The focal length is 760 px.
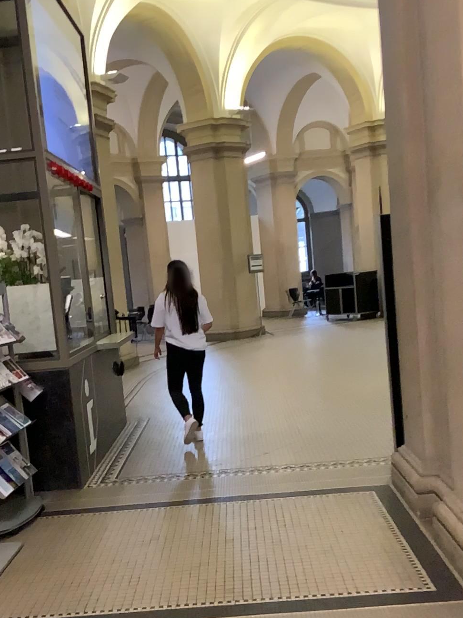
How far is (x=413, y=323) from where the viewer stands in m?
4.59

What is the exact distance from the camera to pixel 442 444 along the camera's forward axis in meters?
4.18

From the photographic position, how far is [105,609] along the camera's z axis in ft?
11.4

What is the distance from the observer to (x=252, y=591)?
3.53m

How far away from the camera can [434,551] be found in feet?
12.7

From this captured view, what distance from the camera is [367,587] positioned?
3.47m

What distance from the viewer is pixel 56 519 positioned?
15.7 feet

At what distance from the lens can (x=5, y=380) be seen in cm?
476
